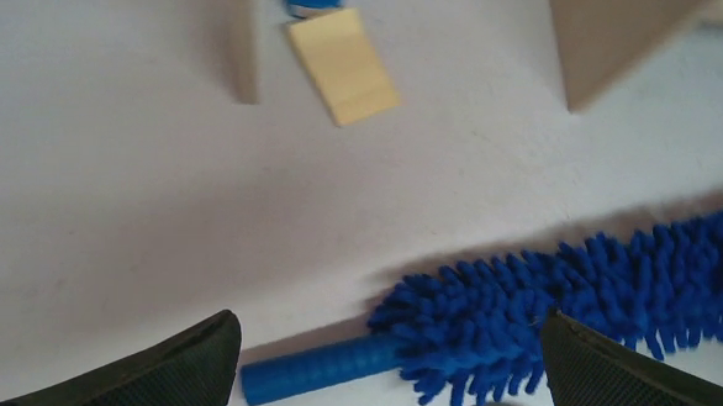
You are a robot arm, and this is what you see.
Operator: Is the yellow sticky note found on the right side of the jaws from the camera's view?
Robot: no
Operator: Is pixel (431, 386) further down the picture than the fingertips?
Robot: yes
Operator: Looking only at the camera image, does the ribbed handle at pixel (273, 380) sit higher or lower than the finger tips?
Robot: lower
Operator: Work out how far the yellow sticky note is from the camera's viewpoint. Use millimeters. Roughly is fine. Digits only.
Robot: 334
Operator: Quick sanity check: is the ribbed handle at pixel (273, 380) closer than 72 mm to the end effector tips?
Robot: no
